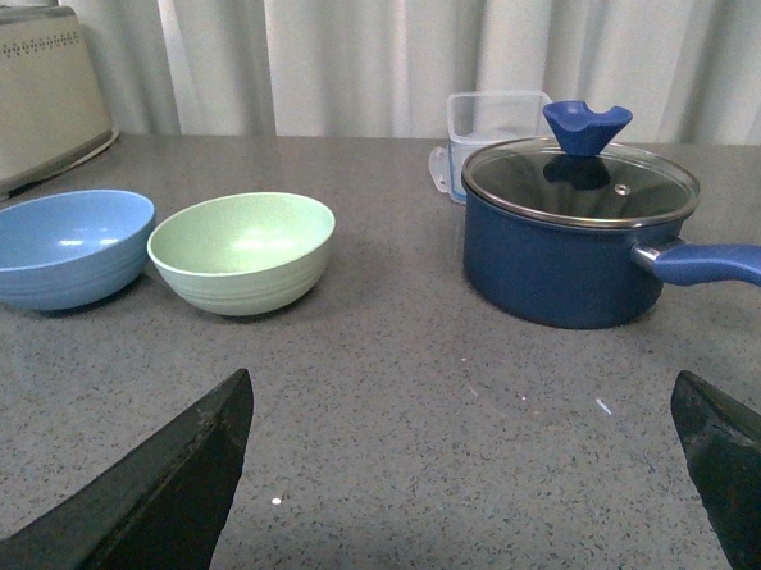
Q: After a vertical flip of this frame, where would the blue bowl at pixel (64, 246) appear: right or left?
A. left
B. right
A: A
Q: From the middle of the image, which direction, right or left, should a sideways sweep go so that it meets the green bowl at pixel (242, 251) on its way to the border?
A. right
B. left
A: B
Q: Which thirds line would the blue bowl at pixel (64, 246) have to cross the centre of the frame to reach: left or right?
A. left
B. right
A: B
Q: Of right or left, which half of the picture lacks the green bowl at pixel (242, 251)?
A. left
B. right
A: B
